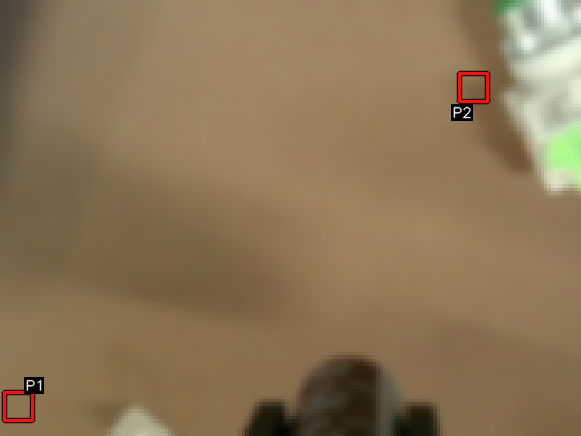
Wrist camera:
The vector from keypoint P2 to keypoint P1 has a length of 22.0 cm.
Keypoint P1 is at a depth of 26.7 cm.
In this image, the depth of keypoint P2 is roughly 20.5 cm.
